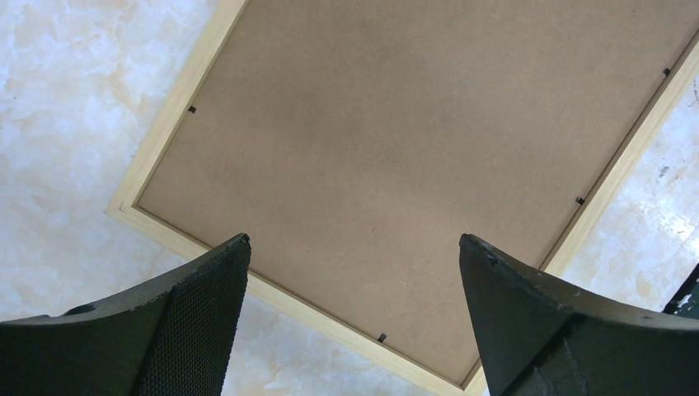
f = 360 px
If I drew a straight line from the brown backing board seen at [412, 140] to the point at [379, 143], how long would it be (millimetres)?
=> about 26 millimeters
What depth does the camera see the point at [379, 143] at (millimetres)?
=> about 282 millimeters
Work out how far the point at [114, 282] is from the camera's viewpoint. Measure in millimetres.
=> about 289 millimeters
